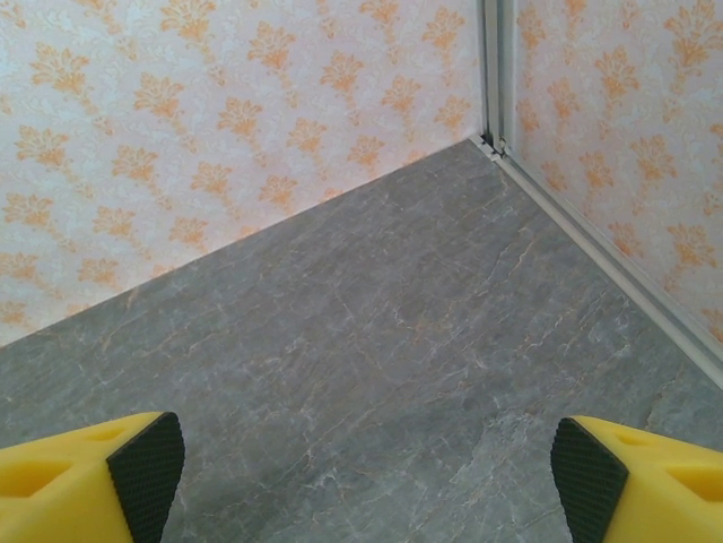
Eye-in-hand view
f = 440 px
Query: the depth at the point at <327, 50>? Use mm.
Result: 540mm
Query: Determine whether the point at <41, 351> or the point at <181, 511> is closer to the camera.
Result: the point at <181, 511>
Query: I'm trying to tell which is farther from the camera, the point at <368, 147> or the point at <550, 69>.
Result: the point at <368, 147>
